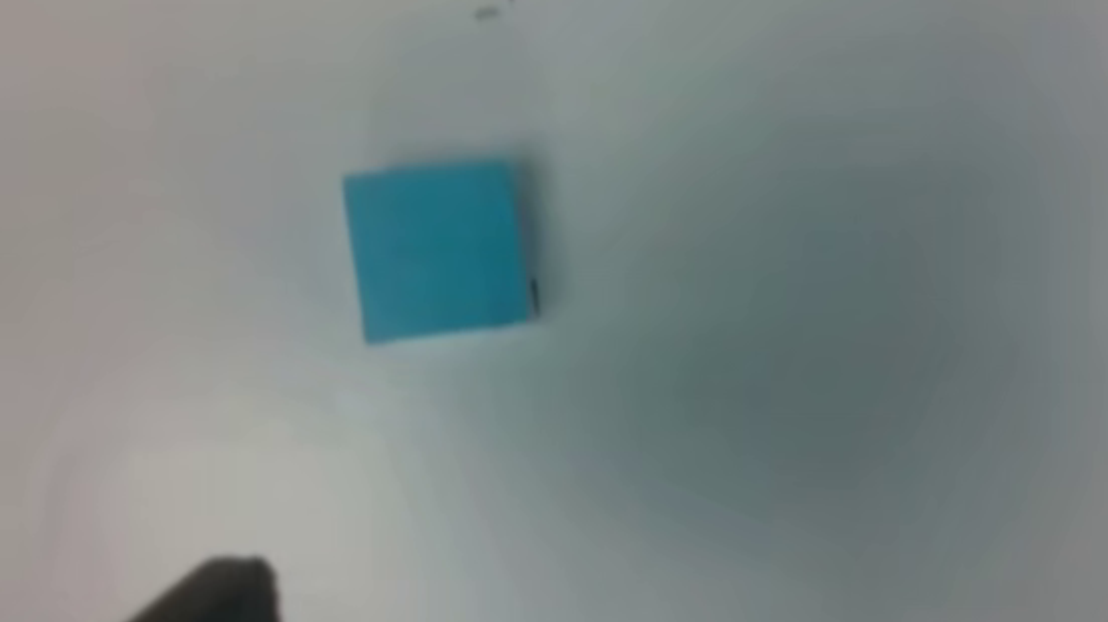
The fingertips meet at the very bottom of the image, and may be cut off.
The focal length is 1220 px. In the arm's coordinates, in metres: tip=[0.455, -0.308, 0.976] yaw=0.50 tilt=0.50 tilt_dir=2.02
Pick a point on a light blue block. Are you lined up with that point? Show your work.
Light blue block: pixel (434, 231)
Spot straight below the gripper: (604, 481)
Error right in the picture ≈ -0.043 m
Error up in the picture ≈ 0.065 m
Picture right, in the arm's axes = (cos(yaw), sin(yaw)) = (cos(0.50), sin(0.50)) = (0.878, 0.479)
Picture up, in the arm's axes = (-sin(yaw), cos(yaw)) = (-0.479, 0.878)
Move = error right × picture right + error up × picture up = -0.043 × (0.878, 0.479) + 0.065 × (-0.479, 0.878) = (-0.069, 0.036) m
Goal = tip + move = (0.455, -0.308) + (-0.069, 0.036) = (0.386, -0.272) m
Distance to move = √((-0.069)² + 0.036²) = 0.078 m
Lined up (within 0.02 m)? 0.078 ≥ 0.02, so no
